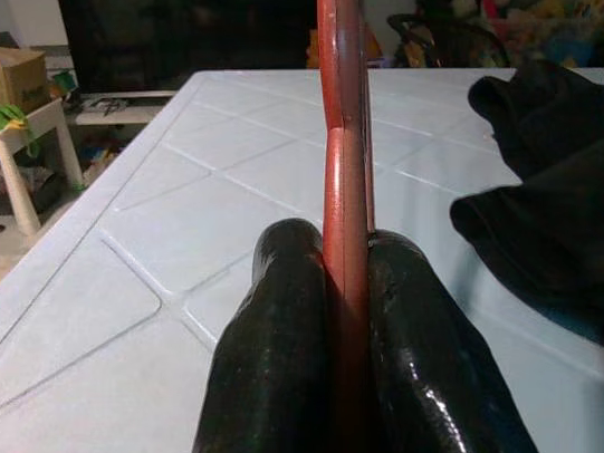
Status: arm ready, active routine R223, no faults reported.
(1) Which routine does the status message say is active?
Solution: R223
(2) How far away from the viewer does the black garment located at (573, 208) sit (millimetres)?
Solution: 249
(3) what depth is the spot at (162, 318) at
Report lengths in millimetres.
Solution: 216
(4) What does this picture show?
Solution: Two glossy black gripper fingers hold a long reddish object upright over a pale table, with dark fabric lying to the right and a cluttered room behind.
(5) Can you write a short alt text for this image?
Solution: A gripper with black fingers grasps a red object above a light-coloured table.
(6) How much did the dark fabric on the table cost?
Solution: The photo can't tell us that.
(7) Distance from camera: which is greater, the red bar located at (341, 85) or the spot at (499, 201)?
Solution: spot at (499, 201)
(8) the depth at the spot at (555, 254) (millimetres)?
Solution: 232
